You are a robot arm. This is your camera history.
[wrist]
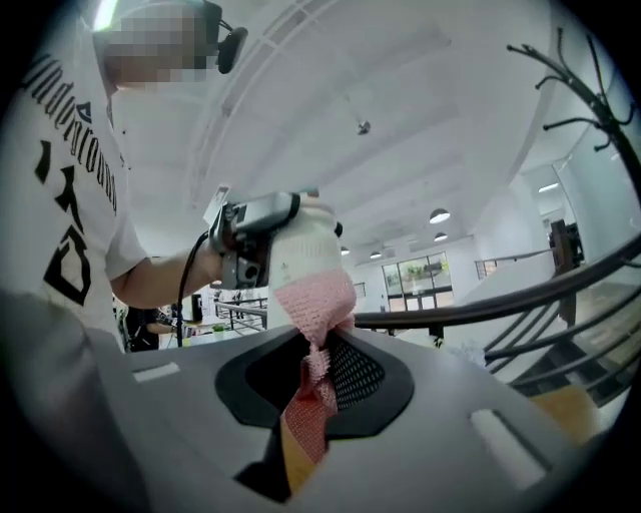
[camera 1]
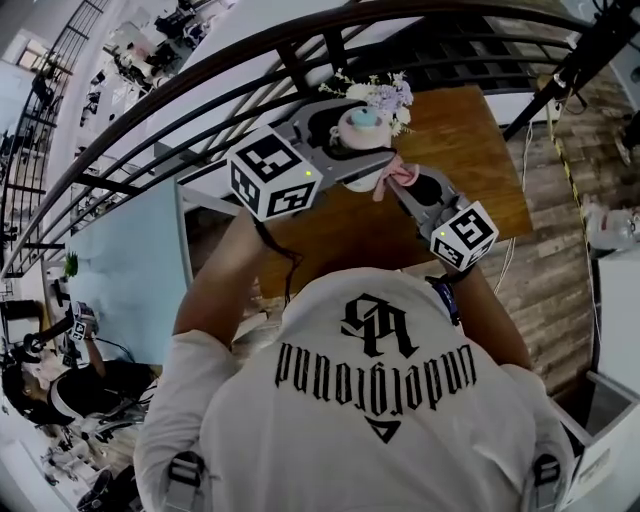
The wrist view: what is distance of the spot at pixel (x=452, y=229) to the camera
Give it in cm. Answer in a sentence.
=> That's 512cm.
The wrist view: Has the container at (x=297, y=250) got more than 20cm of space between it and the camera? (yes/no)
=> no
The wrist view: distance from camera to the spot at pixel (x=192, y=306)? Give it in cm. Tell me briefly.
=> Approximately 218cm.
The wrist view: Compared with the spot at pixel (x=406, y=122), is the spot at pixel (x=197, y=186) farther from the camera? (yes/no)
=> yes
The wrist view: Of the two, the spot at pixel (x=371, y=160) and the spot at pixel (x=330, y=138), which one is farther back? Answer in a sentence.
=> It would be the spot at pixel (x=371, y=160).
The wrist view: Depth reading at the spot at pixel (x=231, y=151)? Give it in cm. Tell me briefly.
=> Somewhere near 224cm.
